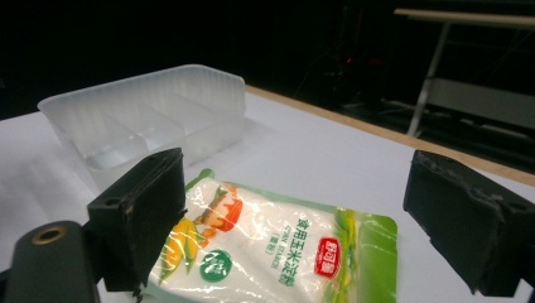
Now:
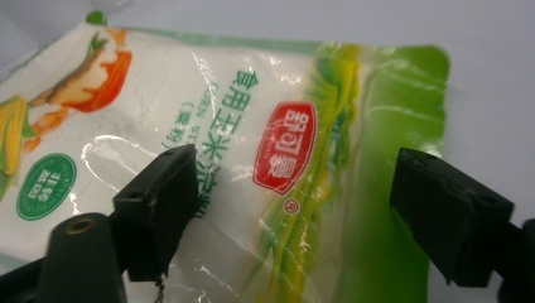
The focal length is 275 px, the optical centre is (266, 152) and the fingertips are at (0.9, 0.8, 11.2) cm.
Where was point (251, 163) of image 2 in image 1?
[313, 265]
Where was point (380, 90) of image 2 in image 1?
[366, 235]
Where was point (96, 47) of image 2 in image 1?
[220, 194]
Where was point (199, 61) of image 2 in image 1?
[278, 210]
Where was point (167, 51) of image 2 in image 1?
[260, 202]
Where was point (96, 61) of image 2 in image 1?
[221, 202]
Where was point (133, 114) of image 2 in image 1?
[247, 234]
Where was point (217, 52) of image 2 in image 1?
[286, 206]
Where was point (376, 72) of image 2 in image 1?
[363, 225]
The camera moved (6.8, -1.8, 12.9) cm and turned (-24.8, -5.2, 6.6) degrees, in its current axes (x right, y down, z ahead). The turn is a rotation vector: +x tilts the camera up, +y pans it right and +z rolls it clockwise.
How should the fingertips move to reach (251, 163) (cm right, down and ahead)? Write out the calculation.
Match in image 1: (313, 265)
Lens distortion: small
Corrected for the turn = (313, 265) rotated by (24.8, 5.2, -6.6) degrees = (341, 134)
Shift in x = 341 − 251 = 90 px
Pixels from centre = 341 − 266 = 75 px
Depth = (focal length × move right − pixels from centre × move ahead) / shift = (275 × 6.8 − 75 × 12.9) / 90 = (1870 − 967.5) / 90 = 902.5 / 90 = 10.0 cm
Right of the camera = (x − centre x) × depth / focal length = (251 − 266) × 10.0 / 275 = -0.5 cm
Down from the camera = (y − centre y) × depth / focal length = (163 − 152) × 10.0 / 275 = 0.4 cm
From the fingertips = (right, down, depth) − fingertips = (-0.5, 0.4, 10.0) − (0.9, 0.8, 11.2) = (-1.4, -0.4, -1.2) cm
Would closing now pinch that exact spot? yes
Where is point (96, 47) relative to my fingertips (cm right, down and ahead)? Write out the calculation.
Match in image 1: (220, 194)
Lens distortion: small
Corrected for the turn = (220, 194) rotated by (24.8, 5.2, -6.6) degrees = (243, 77)
Shift in x = 243 − 96 = 147 px
Pixels from centre = 243 − 266 = -23 px
Depth = (focal length × move right − pixels from centre × move ahead) / shift = (275 × 6.8 − (-23) × 12.9) / 147 = (1870 − (-296.7)) / 147 = 2166.7 / 147 = 14.7 cm
Right of the camera = (x − centre x) × depth / focal length = (96 − 266) × 14.7 / 275 = -9.1 cm
Down from the camera = (y − centre y) × depth / focal length = (47 − 152) × 14.7 / 275 = -5.6 cm
From the fingertips = (right, down, depth) − fingertips = (-9.1, -5.6, 14.7) − (0.9, 0.8, 11.2) = (-10.0, -6.4, 3.5) cm
Would closing now pinch that exact spot? no
